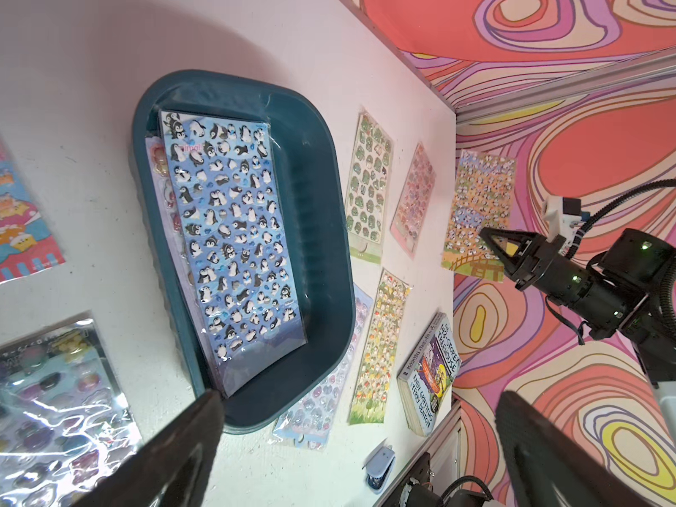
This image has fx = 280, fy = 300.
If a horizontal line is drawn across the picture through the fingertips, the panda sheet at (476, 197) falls above it.
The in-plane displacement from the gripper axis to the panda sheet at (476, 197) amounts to 195 mm right and 50 mm down.
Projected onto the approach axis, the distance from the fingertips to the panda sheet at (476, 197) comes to 387 mm.
